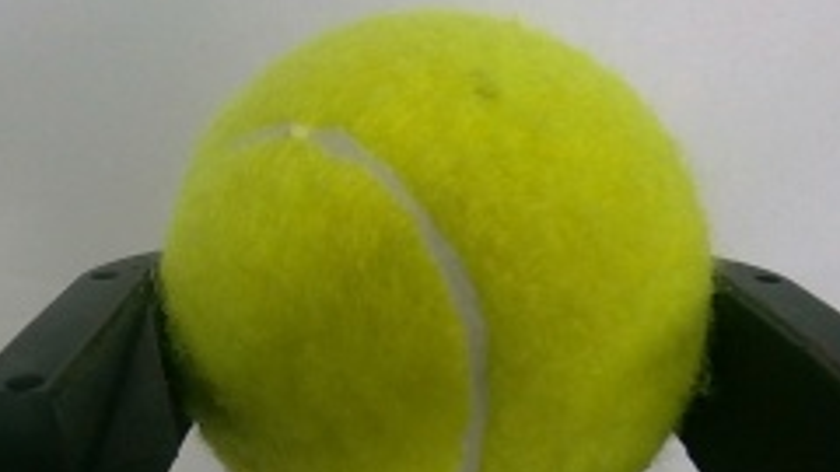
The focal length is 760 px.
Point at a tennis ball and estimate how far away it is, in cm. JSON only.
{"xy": [435, 263], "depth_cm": 8.1}
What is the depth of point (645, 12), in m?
0.20
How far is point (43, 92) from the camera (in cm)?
16.7
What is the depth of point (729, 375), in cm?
9.9
